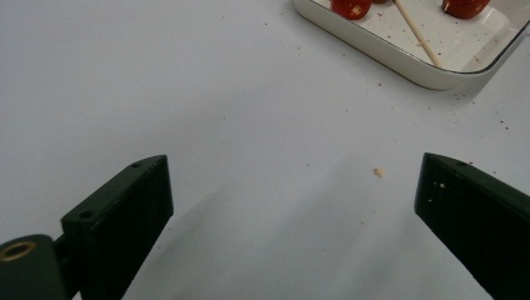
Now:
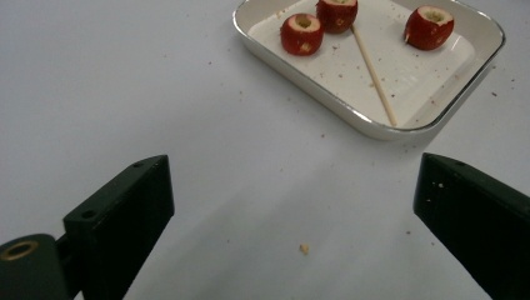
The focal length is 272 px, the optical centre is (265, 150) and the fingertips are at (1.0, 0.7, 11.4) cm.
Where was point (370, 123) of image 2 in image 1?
[430, 66]
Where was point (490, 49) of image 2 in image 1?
[522, 20]
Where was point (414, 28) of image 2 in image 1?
out of view
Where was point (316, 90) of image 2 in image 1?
[374, 42]
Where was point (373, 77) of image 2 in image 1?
[418, 38]
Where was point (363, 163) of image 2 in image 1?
[419, 107]
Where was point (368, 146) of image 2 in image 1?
[422, 94]
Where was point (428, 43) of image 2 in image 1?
[467, 10]
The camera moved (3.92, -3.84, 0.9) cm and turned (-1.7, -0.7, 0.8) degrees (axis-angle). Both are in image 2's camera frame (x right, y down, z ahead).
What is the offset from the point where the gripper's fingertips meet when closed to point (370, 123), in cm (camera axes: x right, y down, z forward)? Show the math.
Match in image 1: (430, 66)
Lens distortion: small
With the camera's turn undone = (430, 66) rotated by (1.7, 0.7, -0.8) degrees = (435, 54)
Disparity in y = 54 - 123 = -69 px
Pixels from centre = 54 - 150 = -96 px
Depth = (focal length × move down - pixels from centre × move ahead) / disparity = (272 × (-3.84) - (-96) × 0.9) / (-69) = (-1044.48 - (-86.4)) / (-69) = -958.08 / (-69) = 13.9 cm
Right of the camera = (x - centre x) × depth / focal length = (370 - 265) × 13.9 / 272 = 5.4 cm
Down from the camera = (y - centre y) × depth / focal length = (123 - 150) × 13.9 / 272 = -1.4 cm
Offset = (right, down, depth) - fingertips = (5.4, -1.4, 13.9) - (1.0, 0.7, 11.4) = (4.4, -2.1, 2.5) cm
Is that point where the fingertips would close? no
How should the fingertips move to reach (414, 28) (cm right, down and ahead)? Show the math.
Match in image 1: out of view, so can't triangulate
Estimated depth ≈ 19.0 cm
Right of the camera = (x - centre x) × depth / focal length = (414 - 265) × 19.0 / 272 = 10.4 cm
Down from the camera = (y - centre y) × depth / focal length = (28 - 150) × 19.0 / 272 = -8.5 cm
Offset = (right, down, depth) - fingertips = (10.4, -8.5, 19.0) - (1.0, 0.7, 11.4) = (9.4, -9.2, 7.6) cm
Is that point where the fingertips would close? no
